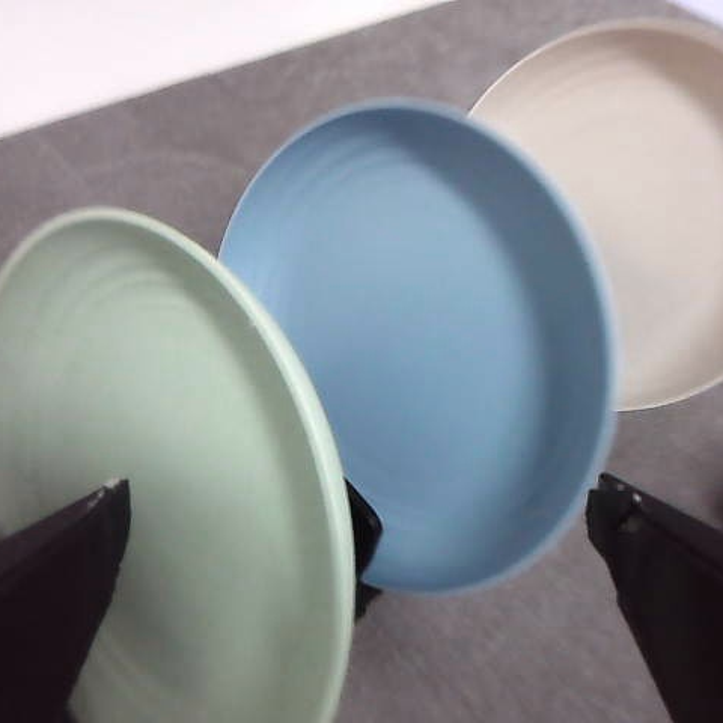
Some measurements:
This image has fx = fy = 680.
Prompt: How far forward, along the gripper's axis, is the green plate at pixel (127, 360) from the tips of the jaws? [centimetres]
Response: 12.2 centimetres more.

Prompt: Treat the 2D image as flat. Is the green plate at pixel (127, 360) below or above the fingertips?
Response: The green plate at pixel (127, 360) appears above the fingertips in the 2D image.

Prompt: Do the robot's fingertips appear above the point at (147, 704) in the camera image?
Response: Yes.

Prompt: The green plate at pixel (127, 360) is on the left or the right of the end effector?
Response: The answer is left.

